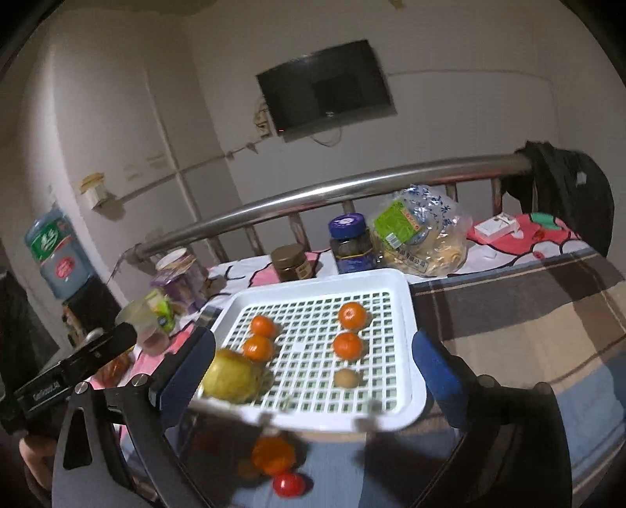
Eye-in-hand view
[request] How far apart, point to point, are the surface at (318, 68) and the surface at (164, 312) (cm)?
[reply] 150.0 centimetres
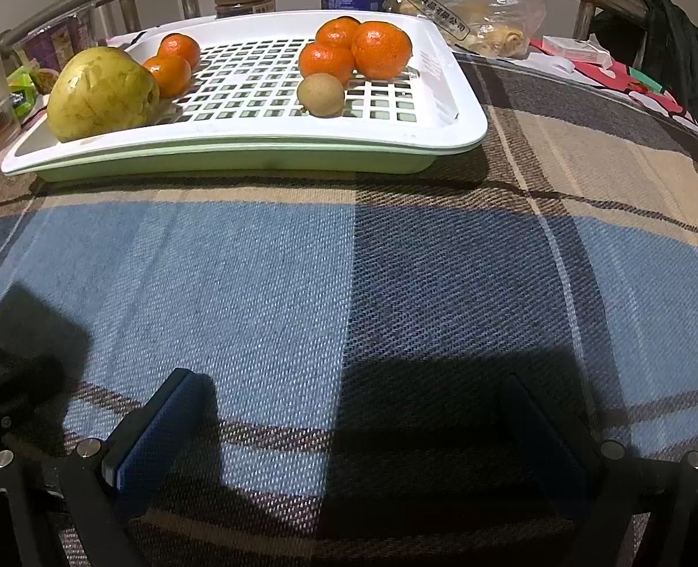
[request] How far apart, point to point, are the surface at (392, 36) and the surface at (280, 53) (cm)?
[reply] 11.9 centimetres
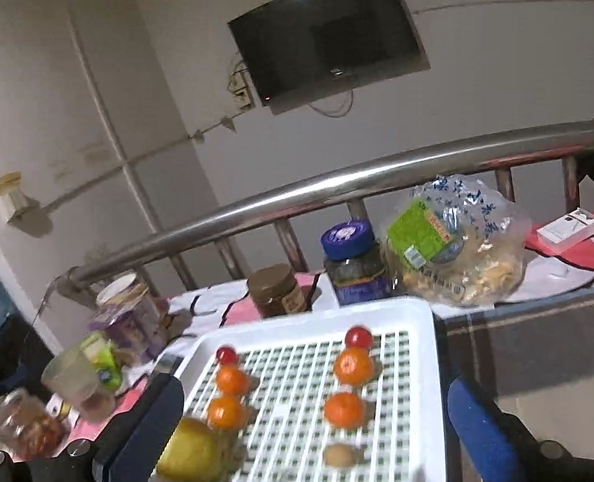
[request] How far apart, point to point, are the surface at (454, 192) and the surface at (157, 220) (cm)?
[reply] 136.3 centimetres
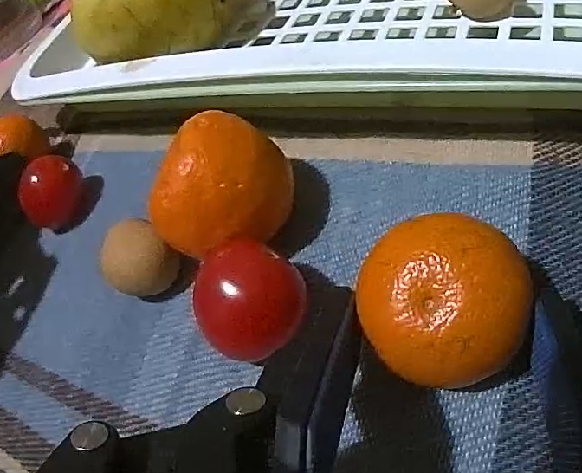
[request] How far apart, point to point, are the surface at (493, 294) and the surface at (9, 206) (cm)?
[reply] 20.8 centimetres
